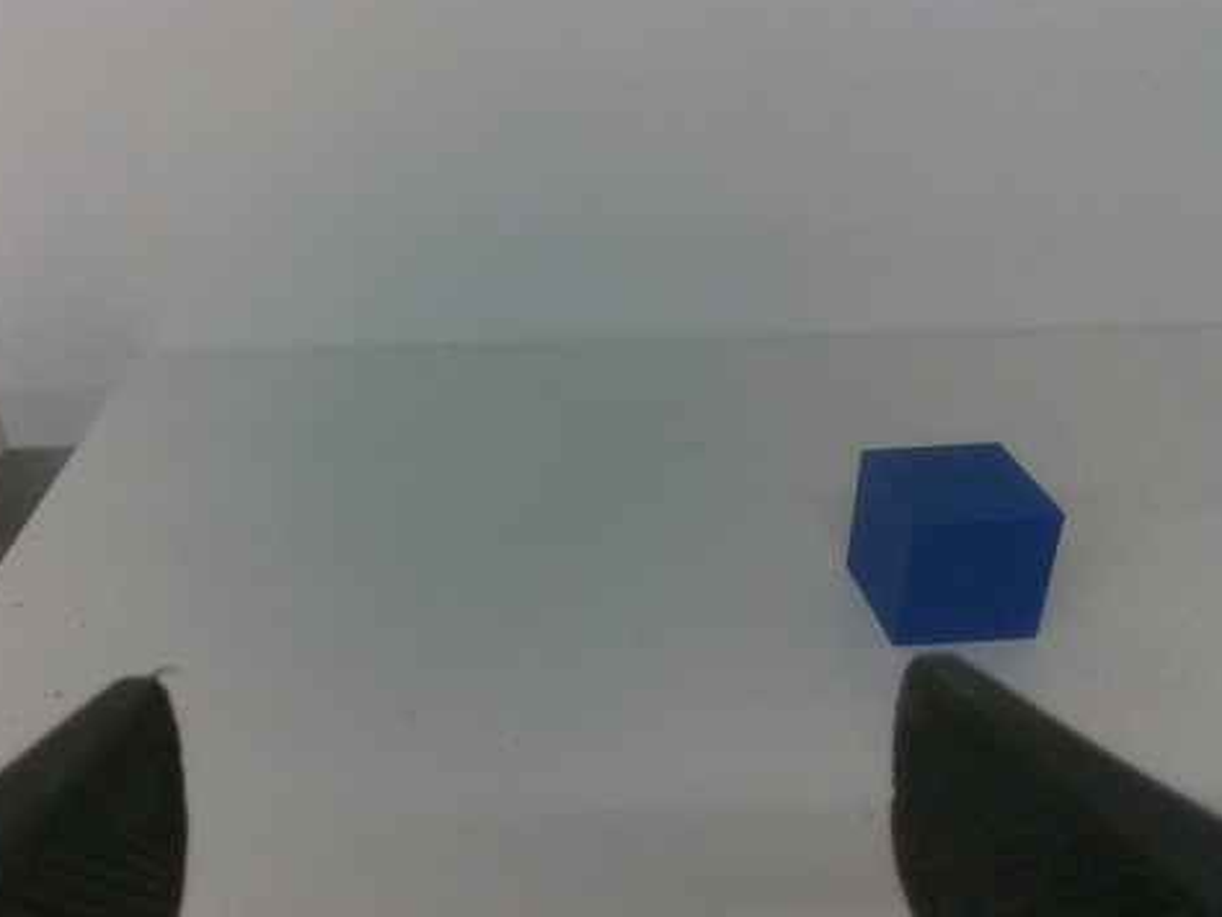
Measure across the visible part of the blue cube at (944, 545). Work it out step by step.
Real size ≈ 6.8 cm
Edges: (851, 545), (1055, 545)
Size in the image = 1055 - 851 = 204 px
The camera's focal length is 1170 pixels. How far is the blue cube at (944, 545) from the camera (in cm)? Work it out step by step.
Depth = focal length × real size / size in the image = 1170 × 6.8 / 204 = 39.0 cm
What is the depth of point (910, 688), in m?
0.113
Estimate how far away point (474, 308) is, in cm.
62.0
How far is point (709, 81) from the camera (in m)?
0.564
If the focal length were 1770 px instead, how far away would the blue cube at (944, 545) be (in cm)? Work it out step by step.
Depth = focal length × real size / size in the image = 1770 × 6.8 / 204 = 59.0 cm
